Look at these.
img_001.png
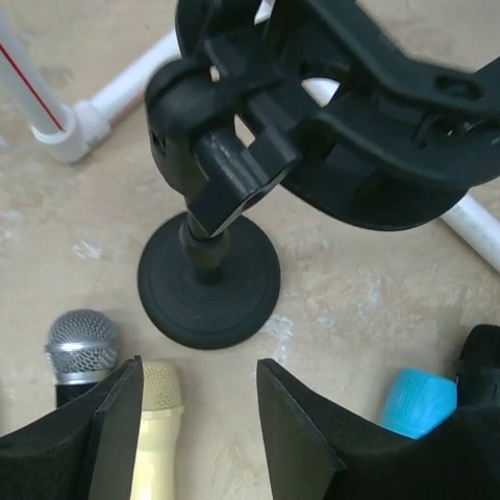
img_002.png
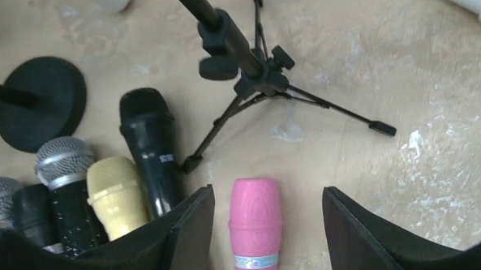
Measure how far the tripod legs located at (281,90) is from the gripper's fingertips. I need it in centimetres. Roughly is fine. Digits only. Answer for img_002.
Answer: 15
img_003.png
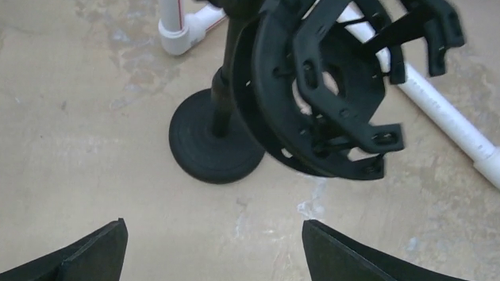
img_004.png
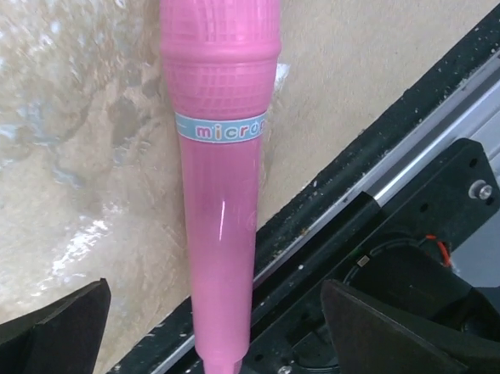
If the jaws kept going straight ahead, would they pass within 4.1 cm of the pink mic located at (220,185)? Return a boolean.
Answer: true
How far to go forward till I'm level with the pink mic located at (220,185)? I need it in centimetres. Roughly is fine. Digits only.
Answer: 3
